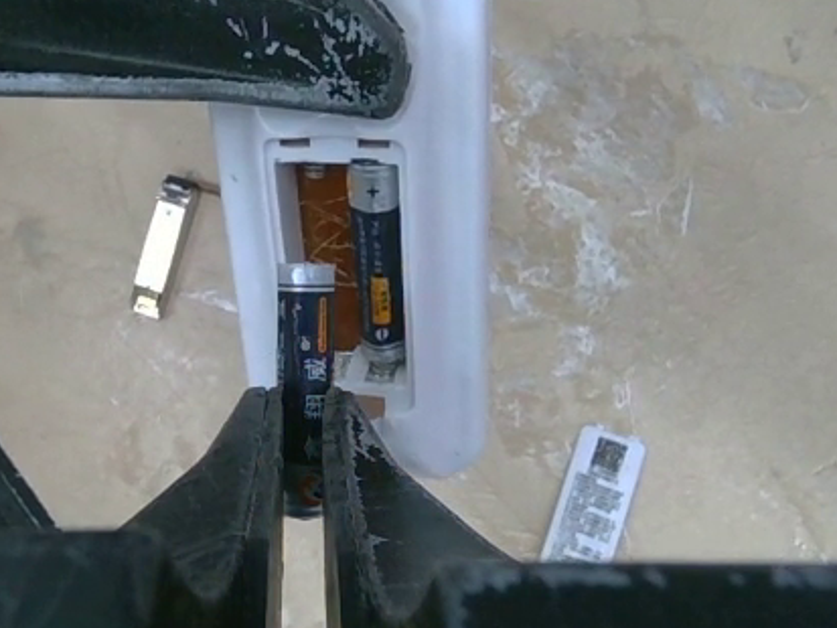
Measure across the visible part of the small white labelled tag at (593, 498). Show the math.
Real size ≈ 2.4 cm
Endpoints: (563, 490), (629, 509)
Size in the image = √((629 − 563)² + (509 − 490)²) = 69 px
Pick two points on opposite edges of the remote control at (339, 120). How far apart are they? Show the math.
Real size ≈ 4.7 cm
Endpoints: (212, 128), (490, 112)
Size in the image = √((490 − 212)² + (128 − 112)²) = 278 px
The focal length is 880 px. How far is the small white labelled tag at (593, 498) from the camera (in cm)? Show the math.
Distance = focal length × real size / size in the image = 880 × 2.4 / 69 = 30.6 cm
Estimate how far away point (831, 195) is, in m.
0.309
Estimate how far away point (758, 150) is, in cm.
31.6
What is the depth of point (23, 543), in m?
0.034
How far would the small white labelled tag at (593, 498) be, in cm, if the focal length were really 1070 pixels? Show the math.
Distance = focal length × real size / size in the image = 1070 × 2.4 / 69 = 37.2 cm
